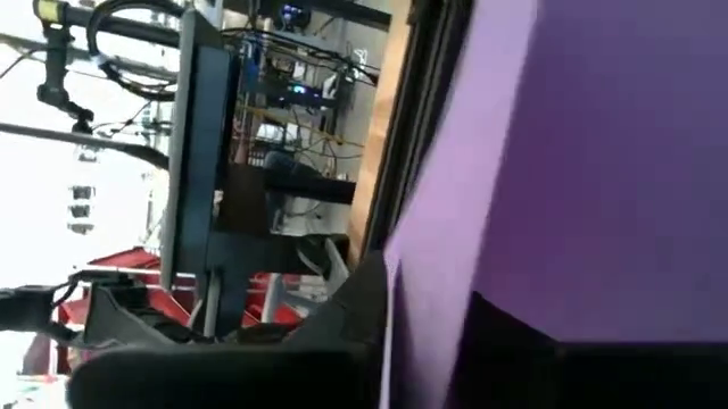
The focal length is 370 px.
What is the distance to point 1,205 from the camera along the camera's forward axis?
2.437 metres

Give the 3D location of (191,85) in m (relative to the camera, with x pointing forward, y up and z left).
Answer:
(0.581, 0.192, 0.275)

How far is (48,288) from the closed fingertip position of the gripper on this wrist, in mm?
541

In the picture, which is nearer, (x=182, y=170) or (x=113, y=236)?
(x=182, y=170)

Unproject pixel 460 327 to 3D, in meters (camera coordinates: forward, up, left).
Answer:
(0.064, -0.021, -0.017)

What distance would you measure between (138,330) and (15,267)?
2974mm

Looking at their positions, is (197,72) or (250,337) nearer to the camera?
(250,337)

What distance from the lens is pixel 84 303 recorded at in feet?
1.507

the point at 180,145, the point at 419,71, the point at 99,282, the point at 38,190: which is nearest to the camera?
the point at 419,71

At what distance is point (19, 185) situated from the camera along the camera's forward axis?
248.5 cm

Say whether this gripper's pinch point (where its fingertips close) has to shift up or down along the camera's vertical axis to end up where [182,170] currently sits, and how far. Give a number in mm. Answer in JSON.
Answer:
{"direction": "up", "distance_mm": 79}

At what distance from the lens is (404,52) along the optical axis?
30.3 centimetres

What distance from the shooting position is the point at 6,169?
2450 millimetres

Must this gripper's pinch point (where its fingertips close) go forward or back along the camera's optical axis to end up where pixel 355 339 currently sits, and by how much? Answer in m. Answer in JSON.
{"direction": "back", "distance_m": 0.051}

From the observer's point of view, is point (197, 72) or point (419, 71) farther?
point (197, 72)

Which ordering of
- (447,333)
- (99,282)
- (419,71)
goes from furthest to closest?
(99,282) → (419,71) → (447,333)

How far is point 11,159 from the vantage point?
246.3 centimetres

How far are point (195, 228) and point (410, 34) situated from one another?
0.523m

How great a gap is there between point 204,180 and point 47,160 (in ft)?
9.016

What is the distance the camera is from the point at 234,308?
0.727 meters

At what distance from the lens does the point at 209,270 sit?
2.293ft

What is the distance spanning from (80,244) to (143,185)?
59.3cm

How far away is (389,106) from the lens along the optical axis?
0.335 meters

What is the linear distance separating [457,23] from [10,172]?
10.826ft

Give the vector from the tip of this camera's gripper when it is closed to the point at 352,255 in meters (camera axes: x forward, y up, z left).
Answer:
(0.274, -0.032, 0.024)

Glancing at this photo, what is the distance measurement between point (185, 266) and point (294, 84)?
212.2 cm

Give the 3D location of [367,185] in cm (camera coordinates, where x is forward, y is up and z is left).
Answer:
(36.6, 2.1, -0.3)
